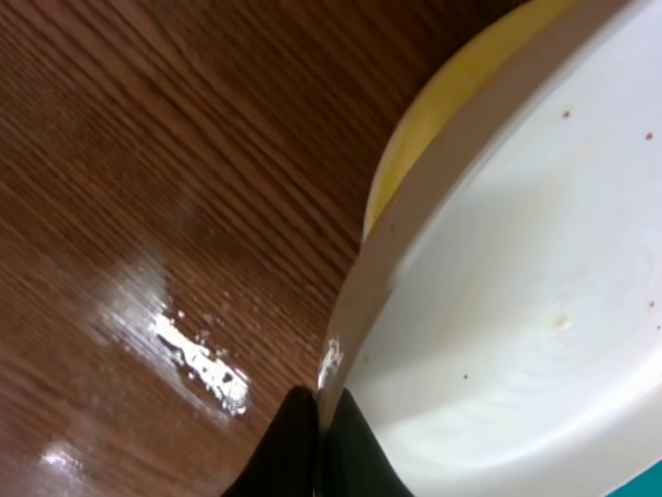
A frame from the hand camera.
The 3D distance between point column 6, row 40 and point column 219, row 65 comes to 3.3 inches.
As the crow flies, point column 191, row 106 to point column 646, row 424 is 8.2 inches.
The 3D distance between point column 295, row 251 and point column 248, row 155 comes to 1.8 inches.
